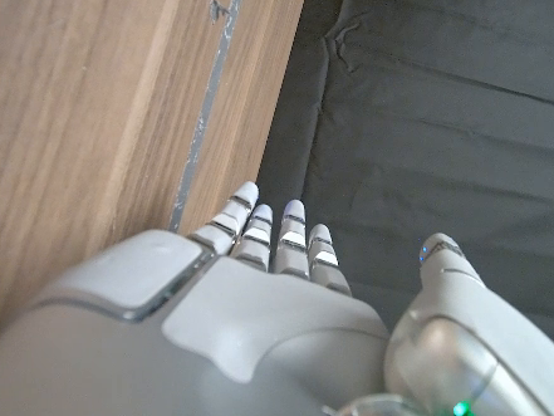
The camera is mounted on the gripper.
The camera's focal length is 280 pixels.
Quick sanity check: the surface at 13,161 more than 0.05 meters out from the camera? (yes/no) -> yes
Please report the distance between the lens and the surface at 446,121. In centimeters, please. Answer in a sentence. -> The surface at 446,121 lies at roughly 46.8 centimeters from the camera.
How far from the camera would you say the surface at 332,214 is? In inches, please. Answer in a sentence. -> The camera sees the surface at 332,214 at a depth of 19.2 inches.
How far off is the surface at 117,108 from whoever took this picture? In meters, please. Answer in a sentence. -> Measured from the camera, the surface at 117,108 is 0.156 meters away.
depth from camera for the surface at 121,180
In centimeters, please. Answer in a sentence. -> Measured from the camera, the surface at 121,180 is 17.3 centimeters away.
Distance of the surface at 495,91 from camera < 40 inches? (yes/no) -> yes
